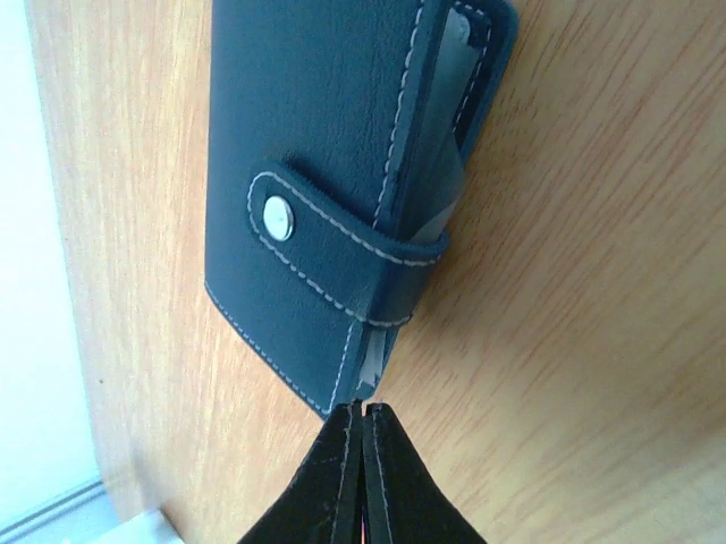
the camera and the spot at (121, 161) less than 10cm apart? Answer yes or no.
No
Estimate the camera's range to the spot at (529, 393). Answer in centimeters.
About 9.2cm
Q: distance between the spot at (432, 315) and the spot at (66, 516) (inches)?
About 38.9in
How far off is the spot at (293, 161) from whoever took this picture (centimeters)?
About 9.2cm
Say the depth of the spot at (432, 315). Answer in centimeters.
About 10.6cm
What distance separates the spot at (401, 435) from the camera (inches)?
About 3.0in
